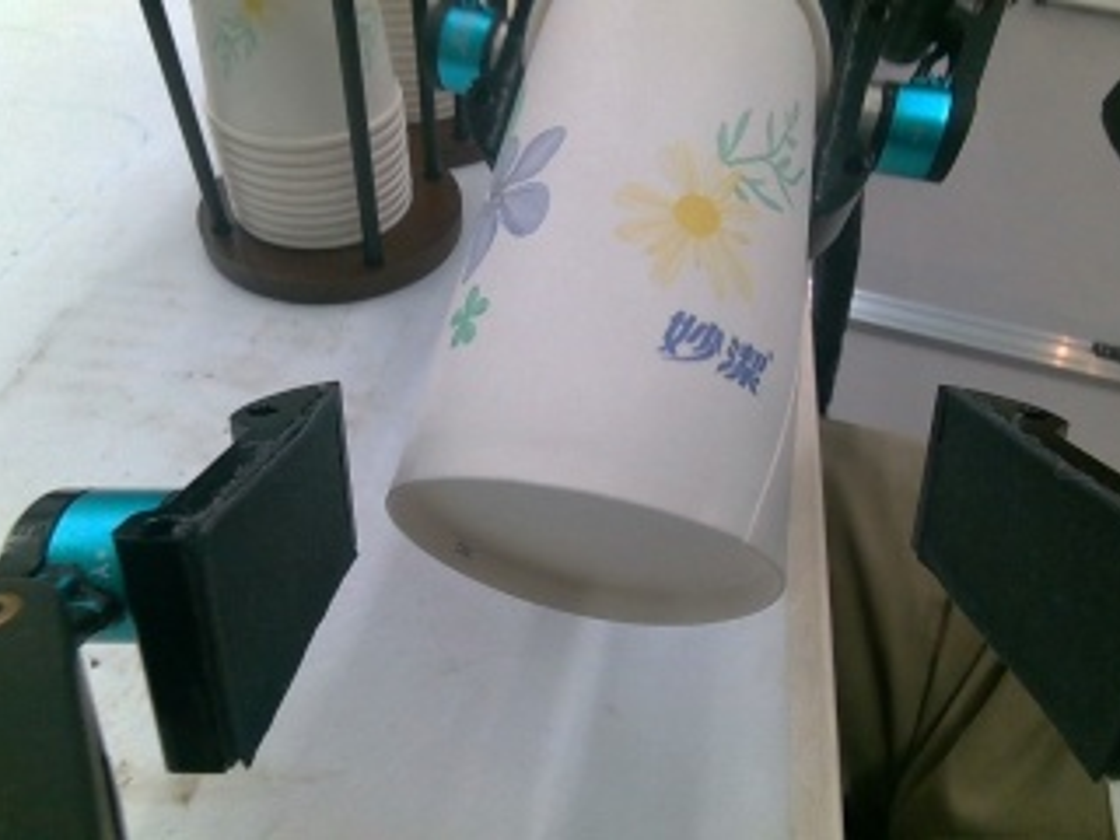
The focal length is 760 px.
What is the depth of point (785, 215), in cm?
10.5
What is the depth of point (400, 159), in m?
0.30
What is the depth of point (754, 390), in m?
0.09
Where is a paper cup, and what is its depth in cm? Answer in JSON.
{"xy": [589, 484], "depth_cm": 8.3}
